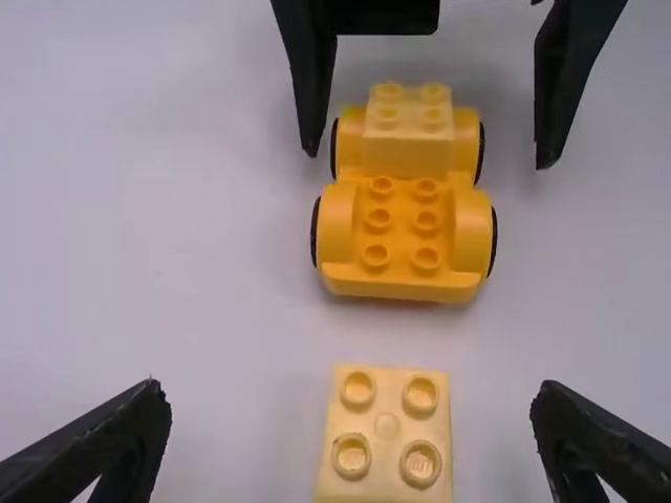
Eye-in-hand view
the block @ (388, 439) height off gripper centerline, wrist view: 1.1 centimeters down
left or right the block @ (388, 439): right
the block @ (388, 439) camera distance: 9.8 centimeters
